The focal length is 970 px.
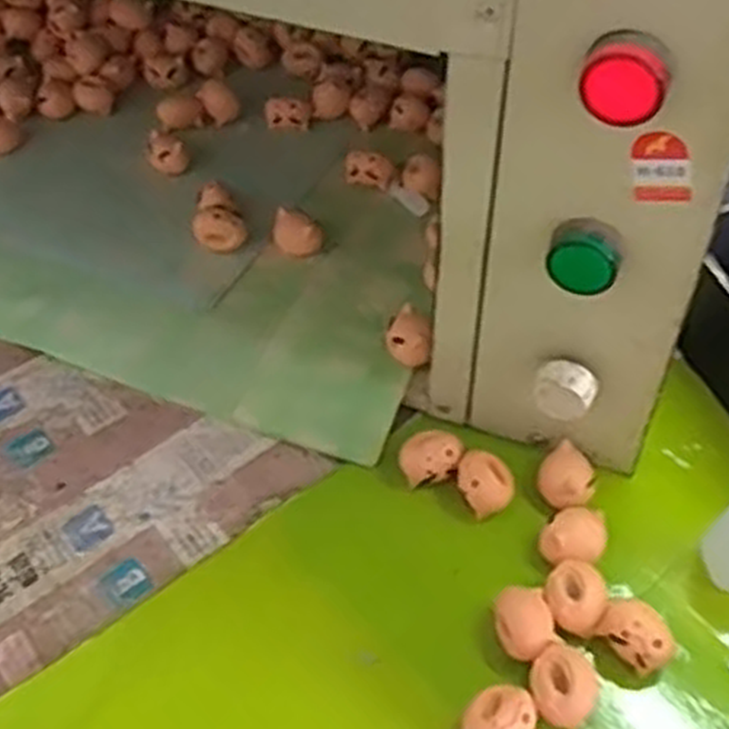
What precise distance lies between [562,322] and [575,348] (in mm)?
15

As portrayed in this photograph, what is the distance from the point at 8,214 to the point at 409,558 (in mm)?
345

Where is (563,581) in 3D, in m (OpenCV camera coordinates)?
(0.086, 0.092, 0.425)

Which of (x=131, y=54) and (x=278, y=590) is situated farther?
(x=131, y=54)

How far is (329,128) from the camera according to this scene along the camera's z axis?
0.65 meters

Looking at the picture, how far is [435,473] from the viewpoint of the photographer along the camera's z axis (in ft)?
1.52

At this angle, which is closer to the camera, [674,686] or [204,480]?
[674,686]

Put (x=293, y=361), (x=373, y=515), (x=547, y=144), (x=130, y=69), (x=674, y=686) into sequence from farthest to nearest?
(x=130, y=69)
(x=293, y=361)
(x=373, y=515)
(x=674, y=686)
(x=547, y=144)

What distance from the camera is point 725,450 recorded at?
0.49 m

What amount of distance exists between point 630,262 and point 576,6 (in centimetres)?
11.0

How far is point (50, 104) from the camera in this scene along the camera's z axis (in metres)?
0.68

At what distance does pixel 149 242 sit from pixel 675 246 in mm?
327

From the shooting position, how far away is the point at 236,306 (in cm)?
54.3

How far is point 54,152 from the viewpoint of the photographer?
2.148ft

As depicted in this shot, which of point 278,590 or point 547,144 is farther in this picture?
point 278,590

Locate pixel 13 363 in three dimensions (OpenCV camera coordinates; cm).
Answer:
(-19.7, -0.1, 54.3)

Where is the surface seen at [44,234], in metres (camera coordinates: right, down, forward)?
(-0.198, -0.080, 0.593)

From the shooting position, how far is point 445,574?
447mm

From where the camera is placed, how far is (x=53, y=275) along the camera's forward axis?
1.869ft

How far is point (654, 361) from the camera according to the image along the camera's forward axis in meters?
0.41

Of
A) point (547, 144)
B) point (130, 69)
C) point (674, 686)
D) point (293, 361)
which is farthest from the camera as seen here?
point (130, 69)

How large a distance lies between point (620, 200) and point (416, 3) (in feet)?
0.35

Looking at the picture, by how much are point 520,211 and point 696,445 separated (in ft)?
0.58
